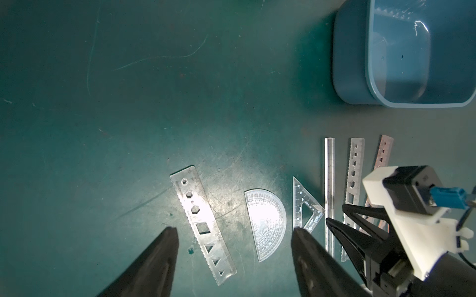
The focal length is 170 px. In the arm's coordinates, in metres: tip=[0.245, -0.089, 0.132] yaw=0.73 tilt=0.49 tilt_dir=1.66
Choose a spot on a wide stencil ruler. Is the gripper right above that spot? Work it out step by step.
Wide stencil ruler: at (186, 180)
Spot straight below the gripper: (206, 178)
Offset right in the picture ≈ -0.025 m
Offset up in the picture ≈ 0.001 m
Picture right, in the arm's axes = (cos(yaw), sin(yaw)) = (cos(0.73), sin(0.73)) = (0.745, 0.667)
Picture up, in the arm's axes = (-sin(yaw), cos(yaw)) = (-0.667, 0.745)
Move = offset right × picture right + offset up × picture up = -0.025 × (0.745, 0.667) + 0.001 × (-0.667, 0.745) = (-0.019, -0.016) m
New position = tip + move = (0.245, -0.089) + (-0.019, -0.016) = (0.226, -0.105) m
Distance to move = √((-0.019)² + (-0.016)²) = 0.025 m
Lined up (within 0.02 m)? 0.025 ≥ 0.02, so no
